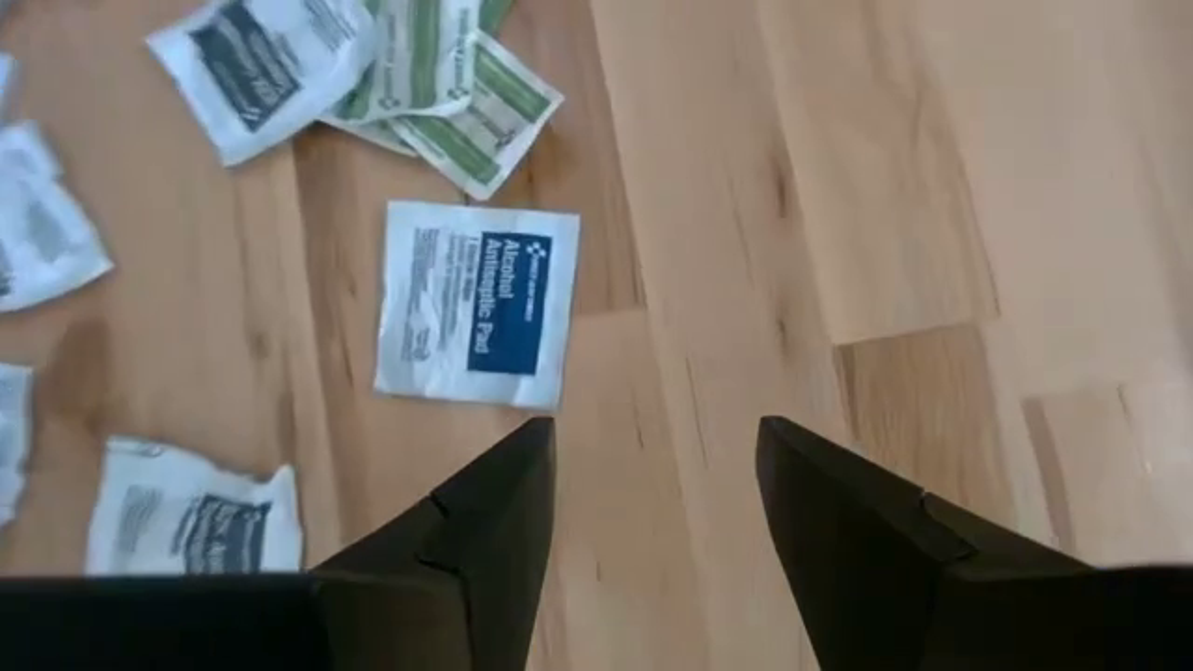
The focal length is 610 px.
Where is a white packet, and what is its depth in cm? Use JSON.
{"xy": [478, 261], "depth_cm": 15.8}
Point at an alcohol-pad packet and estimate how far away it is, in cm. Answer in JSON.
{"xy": [267, 58], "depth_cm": 16.4}
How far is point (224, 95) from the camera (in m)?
0.17
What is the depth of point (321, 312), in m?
0.16
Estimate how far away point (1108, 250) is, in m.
0.15
